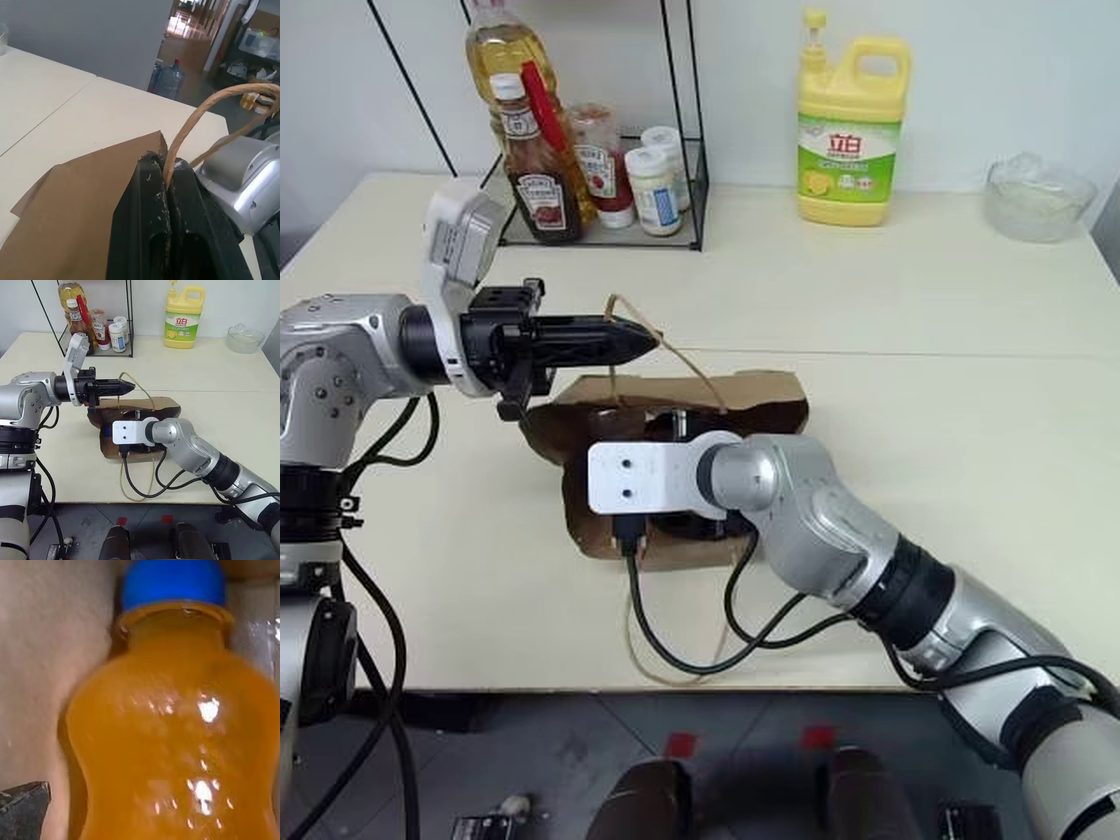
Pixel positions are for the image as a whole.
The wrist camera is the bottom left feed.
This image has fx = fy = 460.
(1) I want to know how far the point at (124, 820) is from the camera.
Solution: ~4.3in
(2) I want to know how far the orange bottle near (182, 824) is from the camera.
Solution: ~4.1in
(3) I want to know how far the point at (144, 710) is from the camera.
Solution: ~4.5in
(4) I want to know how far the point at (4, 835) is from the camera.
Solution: ~3.0in
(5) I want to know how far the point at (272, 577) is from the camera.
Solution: ~6.1in
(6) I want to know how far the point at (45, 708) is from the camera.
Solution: ~4.8in
